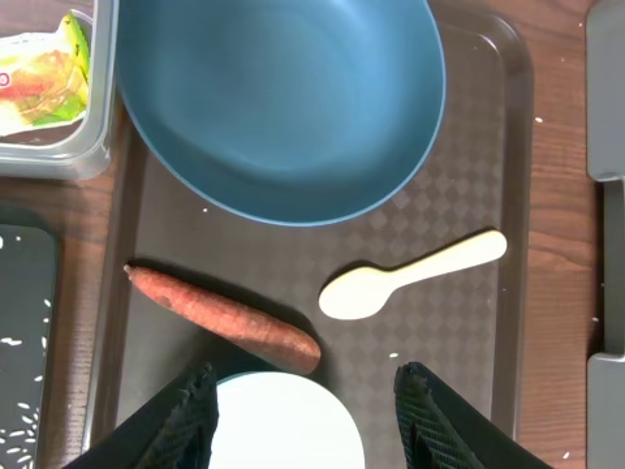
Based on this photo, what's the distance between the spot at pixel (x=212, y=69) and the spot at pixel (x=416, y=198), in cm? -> 17.3 cm
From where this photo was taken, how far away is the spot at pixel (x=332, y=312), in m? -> 0.295 m
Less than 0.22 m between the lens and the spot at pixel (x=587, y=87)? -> no
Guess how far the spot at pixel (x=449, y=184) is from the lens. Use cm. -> 33.4 cm
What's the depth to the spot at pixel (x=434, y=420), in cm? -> 7.2 cm
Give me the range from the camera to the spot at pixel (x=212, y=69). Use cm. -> 28.2 cm
